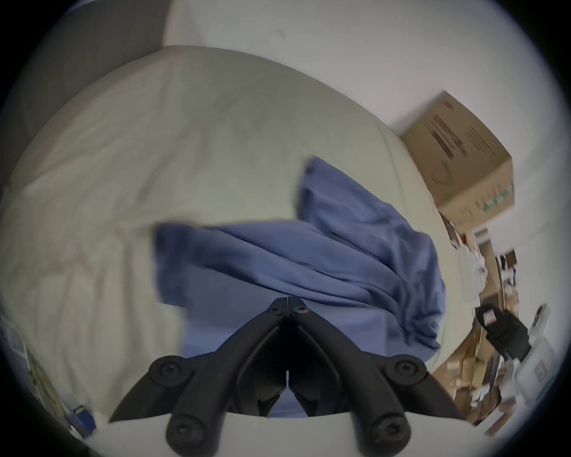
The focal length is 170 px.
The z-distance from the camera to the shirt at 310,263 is 20.4 centimetres.
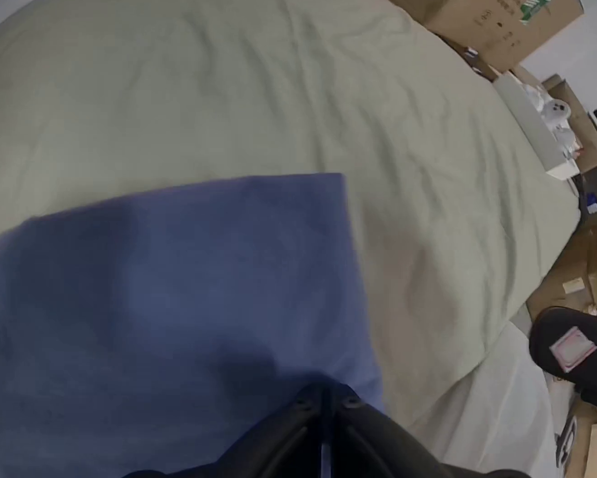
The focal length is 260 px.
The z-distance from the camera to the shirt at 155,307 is 11.9 centimetres.
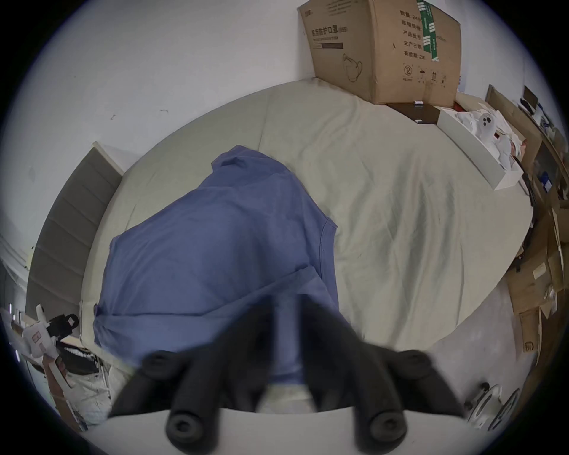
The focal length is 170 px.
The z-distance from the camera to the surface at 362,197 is 25.5 centimetres.
